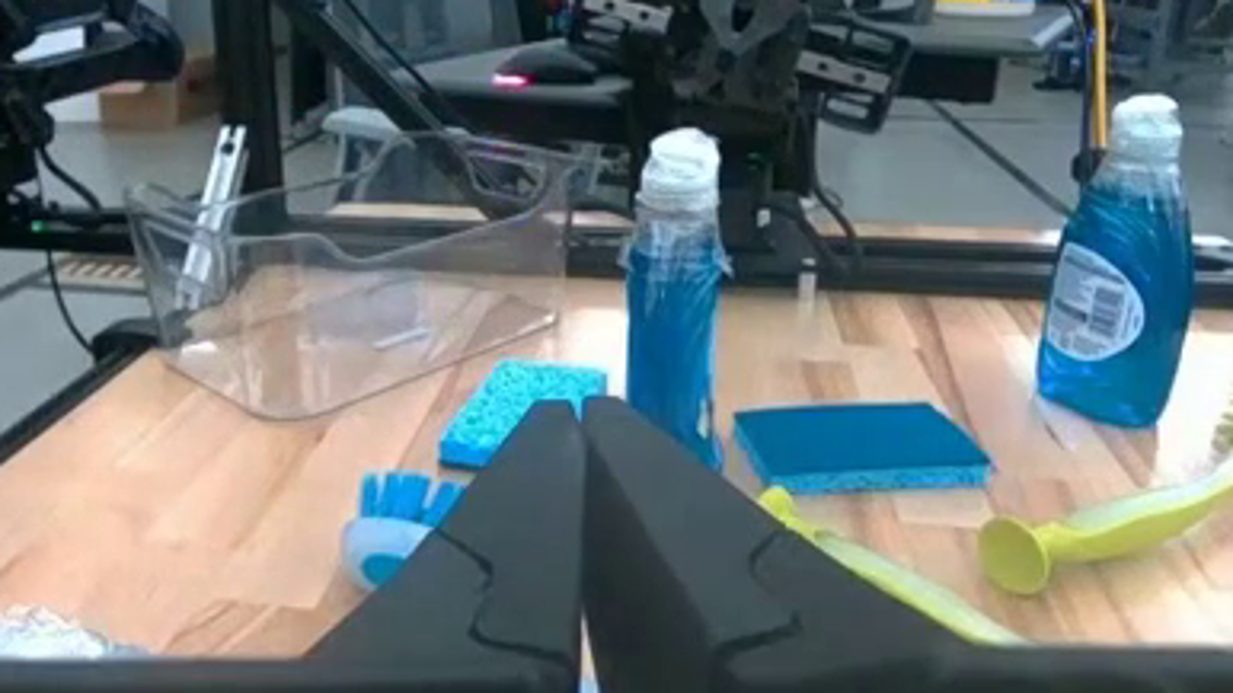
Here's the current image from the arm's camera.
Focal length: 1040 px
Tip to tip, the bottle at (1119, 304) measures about 0.165 m.
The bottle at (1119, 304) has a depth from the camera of 0.521 m.
